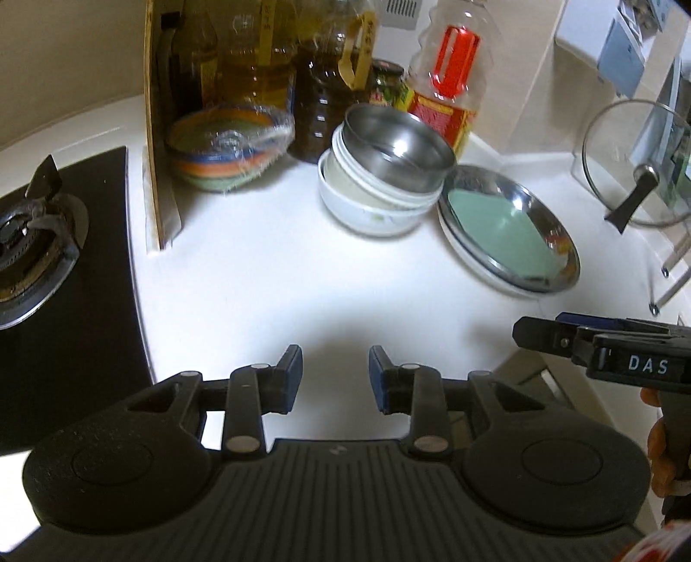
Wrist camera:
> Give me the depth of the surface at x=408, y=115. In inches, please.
12.0 in
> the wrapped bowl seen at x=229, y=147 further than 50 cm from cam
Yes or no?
no
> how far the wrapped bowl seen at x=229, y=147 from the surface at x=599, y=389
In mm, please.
488 mm
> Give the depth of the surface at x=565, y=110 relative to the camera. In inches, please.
16.4 in
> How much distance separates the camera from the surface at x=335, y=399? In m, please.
0.233 m
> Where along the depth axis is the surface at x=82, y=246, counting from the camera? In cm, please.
26.8 cm
